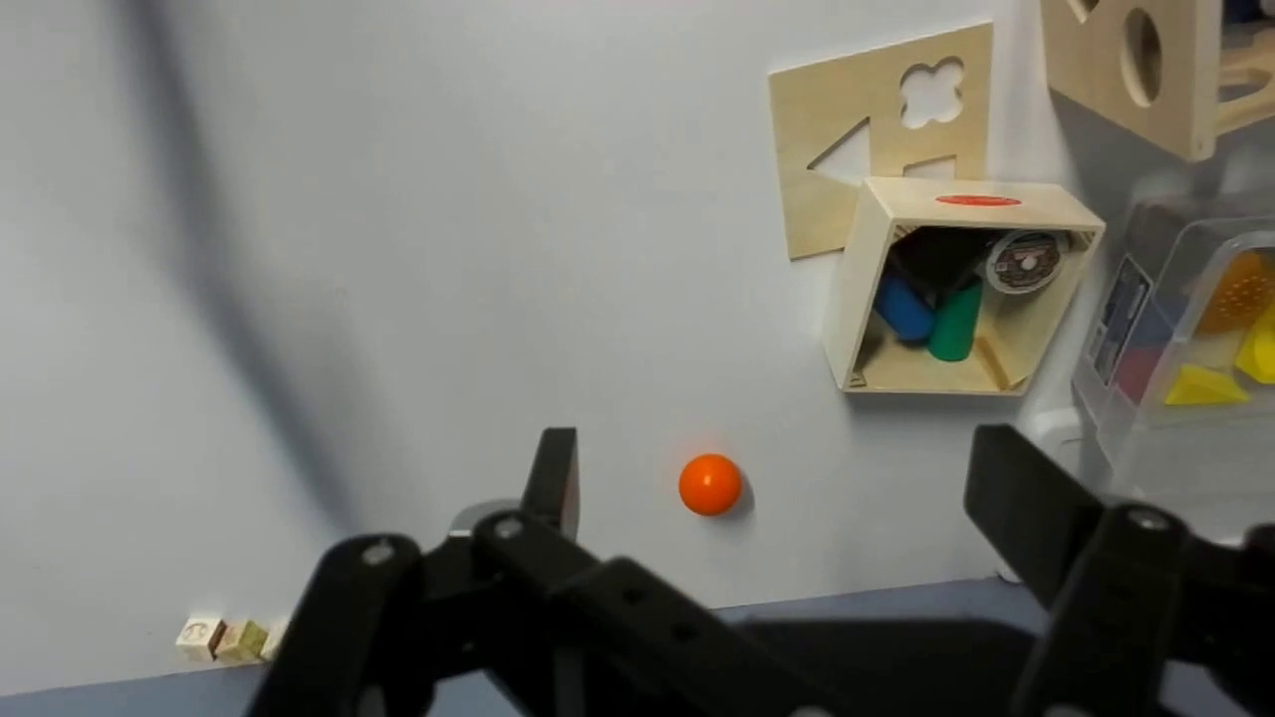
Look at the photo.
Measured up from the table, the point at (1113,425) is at 5.1cm.
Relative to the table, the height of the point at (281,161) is 0.0cm.
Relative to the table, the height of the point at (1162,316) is 6.3cm.
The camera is 45.1cm above the table.
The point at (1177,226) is 3.7cm above the table.
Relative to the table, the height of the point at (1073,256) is 5.6cm.
